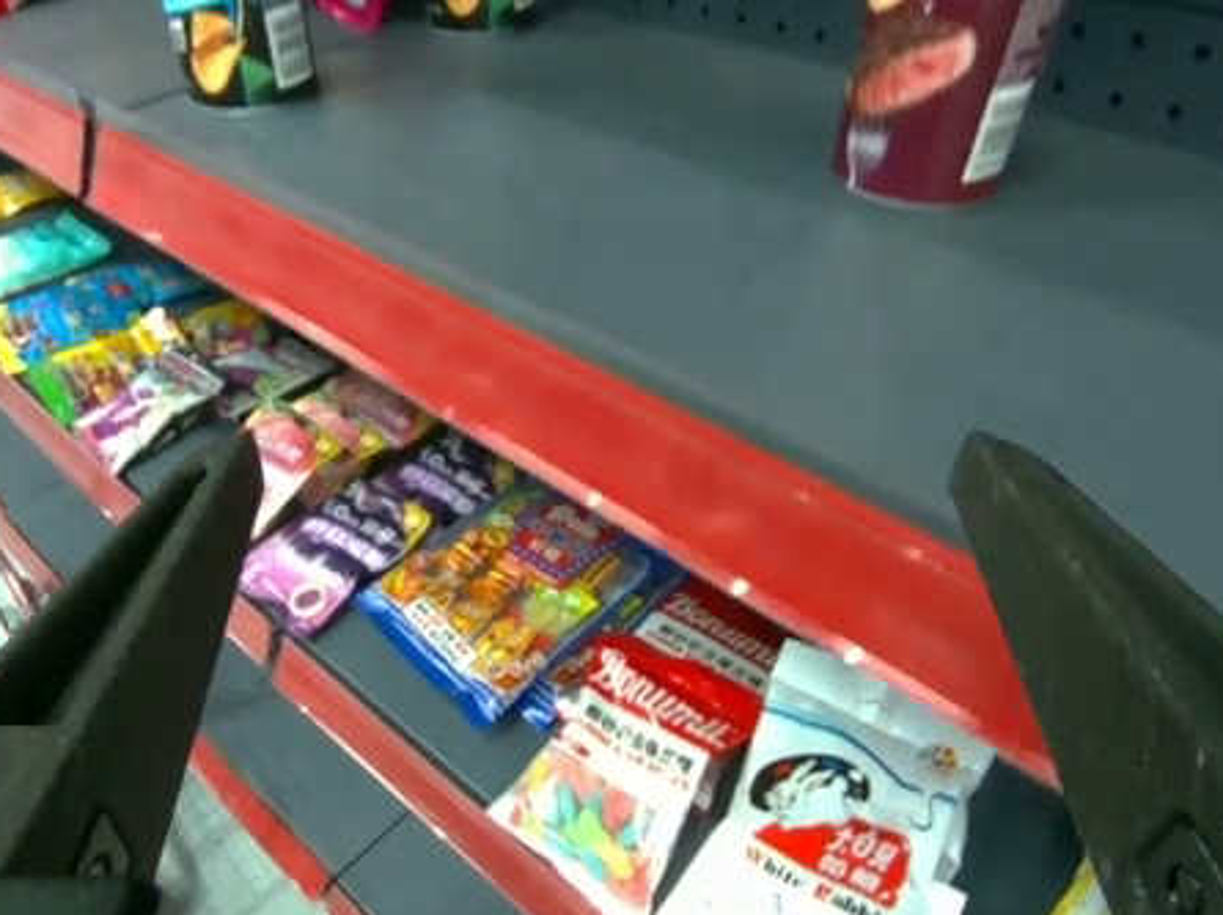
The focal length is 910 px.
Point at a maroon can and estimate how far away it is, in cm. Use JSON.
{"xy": [955, 53], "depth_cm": 30.9}
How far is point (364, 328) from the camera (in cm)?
34.2
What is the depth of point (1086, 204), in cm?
35.8
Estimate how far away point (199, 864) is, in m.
1.115
